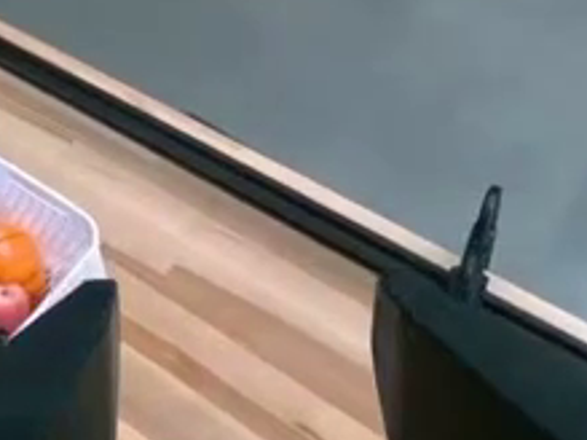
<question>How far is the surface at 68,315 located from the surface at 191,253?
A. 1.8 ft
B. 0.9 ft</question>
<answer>A</answer>
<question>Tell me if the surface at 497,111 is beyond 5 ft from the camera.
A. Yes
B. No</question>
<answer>A</answer>
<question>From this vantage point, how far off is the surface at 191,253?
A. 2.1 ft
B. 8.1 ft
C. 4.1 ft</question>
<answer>A</answer>
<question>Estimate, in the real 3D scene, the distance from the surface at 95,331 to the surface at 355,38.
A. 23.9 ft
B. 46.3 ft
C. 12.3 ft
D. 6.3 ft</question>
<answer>D</answer>
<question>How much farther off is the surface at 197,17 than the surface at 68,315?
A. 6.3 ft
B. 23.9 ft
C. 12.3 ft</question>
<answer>A</answer>
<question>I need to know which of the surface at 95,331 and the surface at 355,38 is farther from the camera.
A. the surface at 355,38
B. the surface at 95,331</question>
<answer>A</answer>
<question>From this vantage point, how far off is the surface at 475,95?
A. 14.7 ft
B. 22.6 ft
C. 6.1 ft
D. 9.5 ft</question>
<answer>C</answer>
